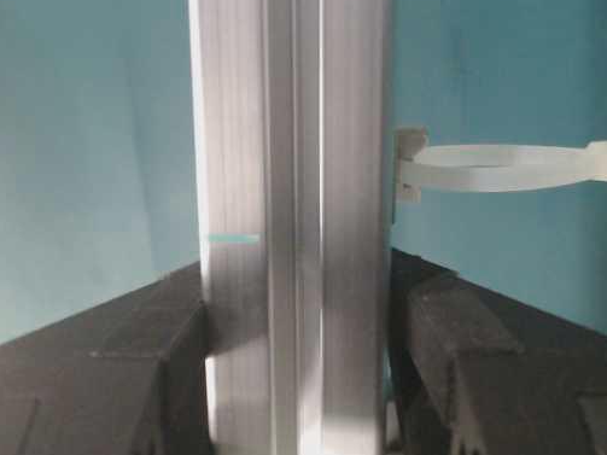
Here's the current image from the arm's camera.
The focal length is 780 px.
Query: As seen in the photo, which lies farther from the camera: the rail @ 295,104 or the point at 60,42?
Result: the point at 60,42
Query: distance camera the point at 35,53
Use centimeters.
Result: approx. 48.9 centimeters
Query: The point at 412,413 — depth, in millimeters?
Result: approx. 123 millimeters
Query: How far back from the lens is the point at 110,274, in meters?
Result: approx. 0.534 meters
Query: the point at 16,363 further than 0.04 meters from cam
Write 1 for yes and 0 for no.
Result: 1
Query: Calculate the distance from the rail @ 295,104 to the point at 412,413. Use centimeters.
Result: approx. 5.1 centimeters
